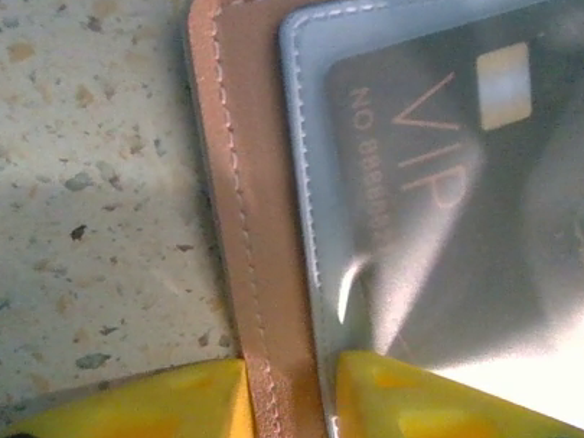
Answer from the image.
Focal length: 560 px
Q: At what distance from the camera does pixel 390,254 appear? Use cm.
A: 8.4
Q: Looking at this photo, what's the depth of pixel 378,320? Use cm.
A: 8.8
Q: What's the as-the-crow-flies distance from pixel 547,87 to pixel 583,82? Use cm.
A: 0.7
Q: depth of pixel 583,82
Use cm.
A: 8.4
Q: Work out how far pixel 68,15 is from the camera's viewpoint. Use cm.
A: 6.6
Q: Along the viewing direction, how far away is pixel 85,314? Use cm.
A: 8.0
